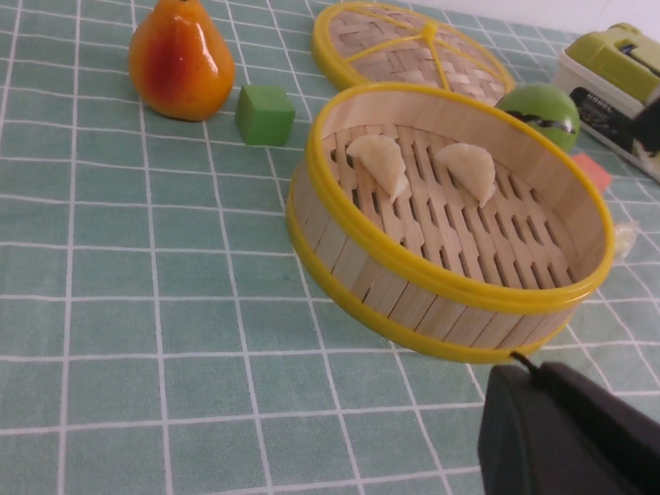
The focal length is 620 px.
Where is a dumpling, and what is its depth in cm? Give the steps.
Pixel: (468, 162)
Opposite edges: (450, 145), (494, 190)
Size in the image = √((494 − 450)² + (190 − 145)²) = 63 px
Actual size ≈ 5.0 cm
Distance from the camera = focal length × actual size / size in the image = 620 × 5.0 / 63 = 49.2 cm
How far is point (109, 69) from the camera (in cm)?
51.9
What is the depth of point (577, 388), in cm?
10.3
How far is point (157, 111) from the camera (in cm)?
48.4
